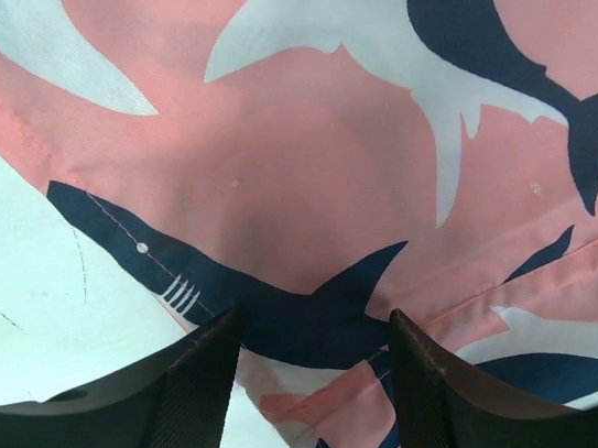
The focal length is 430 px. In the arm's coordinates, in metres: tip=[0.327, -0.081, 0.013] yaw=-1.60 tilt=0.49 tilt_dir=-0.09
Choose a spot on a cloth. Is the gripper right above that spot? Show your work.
Cloth: at (329, 187)
Spot straight below the gripper: (311, 316)
Gap right in the image ≈ 0.006 m
Gap up in the image ≈ 0.045 m
Image right, in the arm's axes = (cos(yaw), sin(yaw)) = (cos(-1.60), sin(-1.60)) = (-0.029, -1.000)
Image up, in the arm's axes = (-sin(yaw), cos(yaw)) = (1.000, -0.029)
Move = gap right · image right + gap up · image up = 0.006 · (-0.029, -1.000) + 0.045 · (1.000, -0.029) = (0.045, -0.007) m
Target = tip + move = (0.327, -0.081) + (0.045, -0.007) = (0.372, -0.088) m
Distance to move = √(0.045² + (-0.007)²) = 0.046 m
Lined up (within 0.02 m)? 0.046 ≥ 0.02, so no
